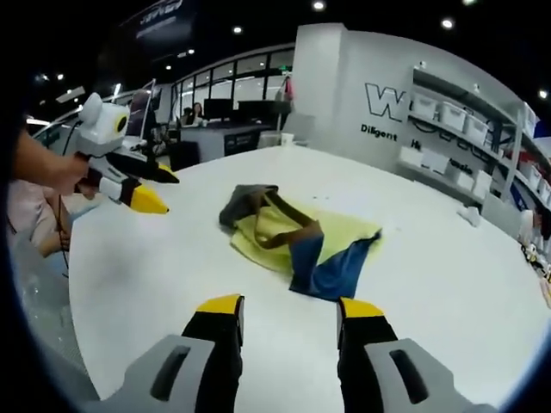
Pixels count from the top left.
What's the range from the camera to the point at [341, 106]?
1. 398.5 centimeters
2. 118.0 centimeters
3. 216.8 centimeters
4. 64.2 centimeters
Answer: 3
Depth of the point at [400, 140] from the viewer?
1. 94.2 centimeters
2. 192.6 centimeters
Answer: 2
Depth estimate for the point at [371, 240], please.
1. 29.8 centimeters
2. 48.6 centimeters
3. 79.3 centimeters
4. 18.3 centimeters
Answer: 1
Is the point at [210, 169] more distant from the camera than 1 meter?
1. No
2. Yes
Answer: 1
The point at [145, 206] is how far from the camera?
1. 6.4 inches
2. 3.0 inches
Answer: 1
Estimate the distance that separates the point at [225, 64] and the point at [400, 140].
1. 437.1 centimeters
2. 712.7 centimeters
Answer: 1
